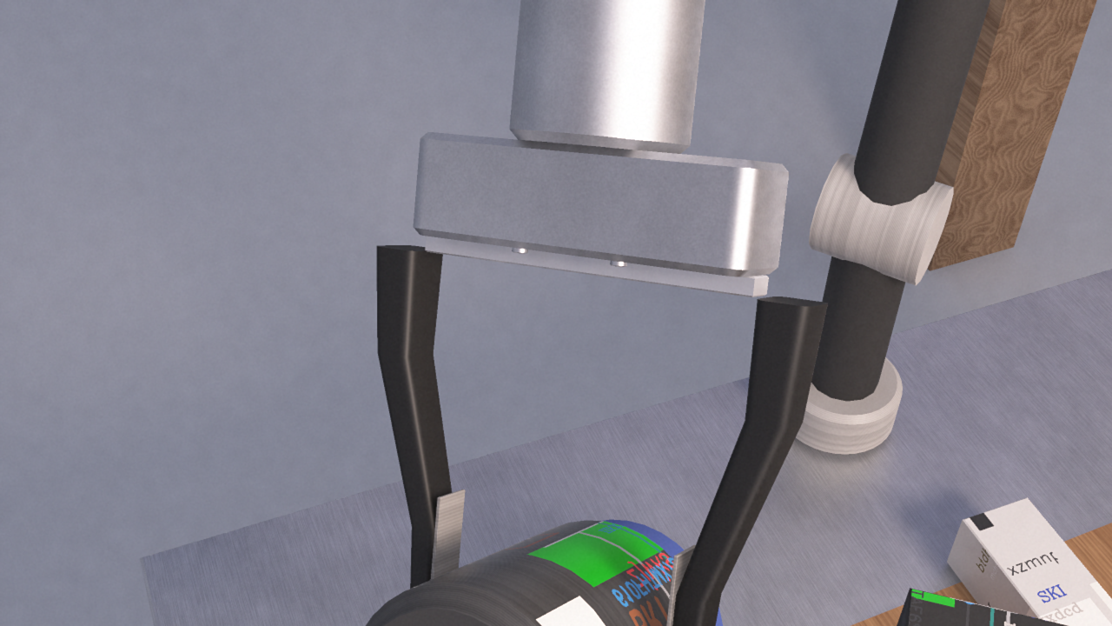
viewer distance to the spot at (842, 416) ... 0.777 meters.
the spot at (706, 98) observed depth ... 2.383 meters.
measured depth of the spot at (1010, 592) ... 0.687 meters.
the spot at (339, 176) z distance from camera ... 2.196 meters.
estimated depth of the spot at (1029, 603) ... 0.674 meters.
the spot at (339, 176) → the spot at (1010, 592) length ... 1.670 meters.
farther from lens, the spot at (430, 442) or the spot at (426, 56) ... The spot at (426, 56).
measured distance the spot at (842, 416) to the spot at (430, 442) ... 0.402 meters.
